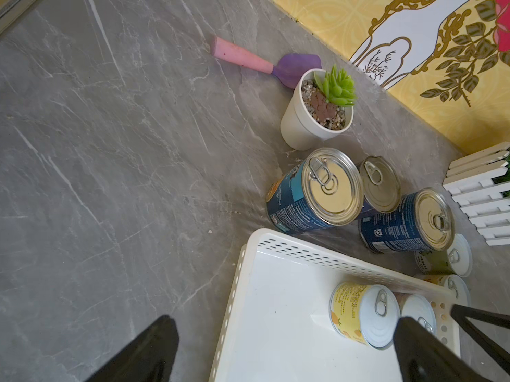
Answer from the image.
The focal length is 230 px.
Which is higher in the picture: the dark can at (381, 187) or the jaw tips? the dark can at (381, 187)
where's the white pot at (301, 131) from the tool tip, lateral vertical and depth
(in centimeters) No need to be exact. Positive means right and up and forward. [3, 2, 27]
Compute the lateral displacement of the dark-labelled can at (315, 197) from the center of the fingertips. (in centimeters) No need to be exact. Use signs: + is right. 4
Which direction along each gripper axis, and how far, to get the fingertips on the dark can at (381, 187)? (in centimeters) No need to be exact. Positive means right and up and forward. [13, -4, 21]
